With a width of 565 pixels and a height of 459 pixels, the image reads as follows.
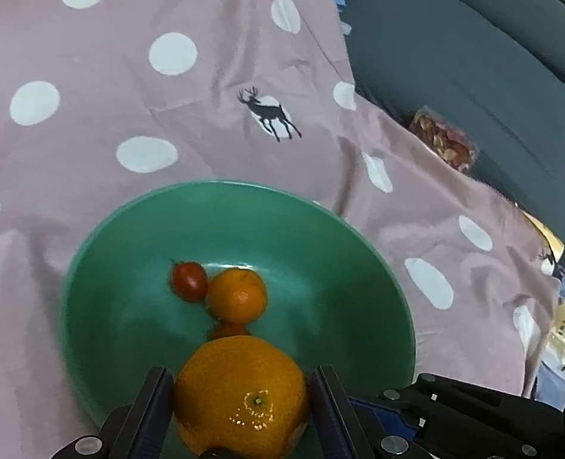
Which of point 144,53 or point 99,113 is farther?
point 144,53

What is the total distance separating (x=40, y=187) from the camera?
308mm

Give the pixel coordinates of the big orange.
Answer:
(241, 398)

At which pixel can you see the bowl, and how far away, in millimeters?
[374, 283], 249 millimeters

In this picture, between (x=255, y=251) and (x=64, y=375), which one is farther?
(x=255, y=251)

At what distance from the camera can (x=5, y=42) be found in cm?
34.6

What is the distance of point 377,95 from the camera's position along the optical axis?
62.6 cm

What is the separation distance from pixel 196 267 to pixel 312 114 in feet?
1.189

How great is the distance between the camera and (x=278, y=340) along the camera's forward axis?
26.5cm

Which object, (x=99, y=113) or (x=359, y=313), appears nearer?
(x=359, y=313)

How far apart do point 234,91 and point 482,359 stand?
458mm

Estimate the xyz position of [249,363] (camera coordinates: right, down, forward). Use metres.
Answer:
(-0.010, 0.040, 0.104)

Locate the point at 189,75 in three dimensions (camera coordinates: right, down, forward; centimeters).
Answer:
(-12.4, -22.0, 47.4)

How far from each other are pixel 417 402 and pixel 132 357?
18.2 cm

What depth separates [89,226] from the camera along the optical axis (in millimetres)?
293

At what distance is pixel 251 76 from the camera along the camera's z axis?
0.507m

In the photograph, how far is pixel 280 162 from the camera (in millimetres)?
456

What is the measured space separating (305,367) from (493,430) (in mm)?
163

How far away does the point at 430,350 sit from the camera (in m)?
0.307
